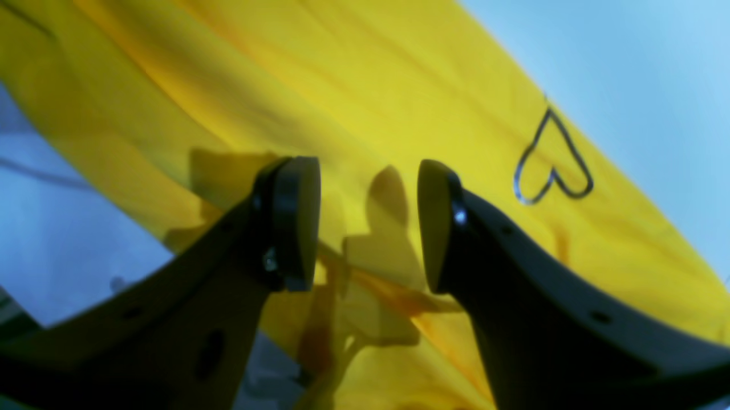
The T-shirt at <399, 74> has a depth from the camera of 15.6 centimeters.
Looking through the camera, the spot at pixel <41, 78> is about 14.8 centimeters away.
Seen from the camera, the spot at pixel <660, 224> lies at a depth of 17.5 centimeters.
From where the picture was taken, the spot at pixel <304, 153> is about 15.7 centimeters away.
Looking through the camera, the spot at pixel <242, 61> is about 15.0 centimeters away.
The picture puts the spot at pixel <386, 162> at a depth of 16.0 centimeters.
